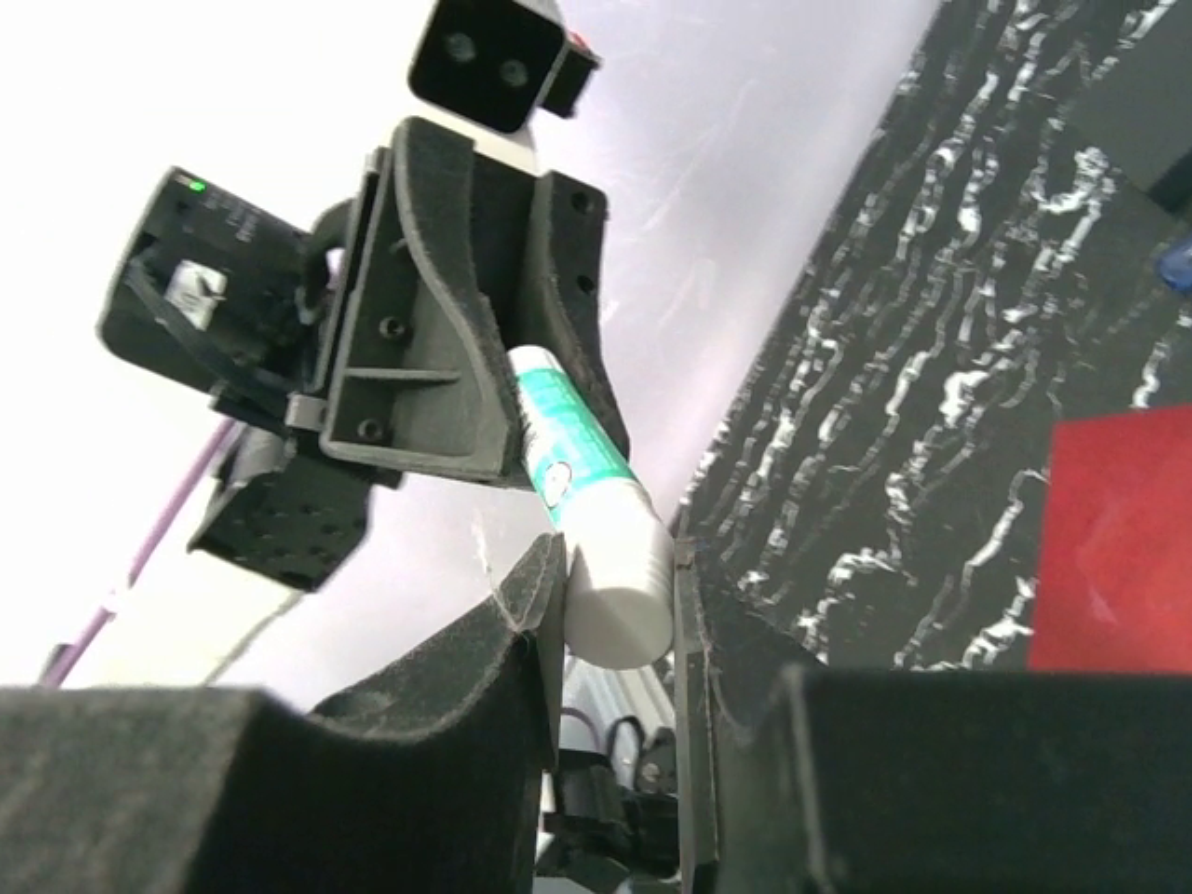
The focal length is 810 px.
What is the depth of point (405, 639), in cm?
84.1
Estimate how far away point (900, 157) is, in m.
0.685
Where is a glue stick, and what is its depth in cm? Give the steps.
Location: (580, 474)
Edges: (550, 513), (646, 491)
Apparent size = √((646 − 550)² + (513 − 491)²) = 98 px
Physical size ≈ 2.0 cm
Depth = focal length × physical size / apparent size = 810 × 2.0 / 98 = 16.5 cm
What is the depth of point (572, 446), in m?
0.168
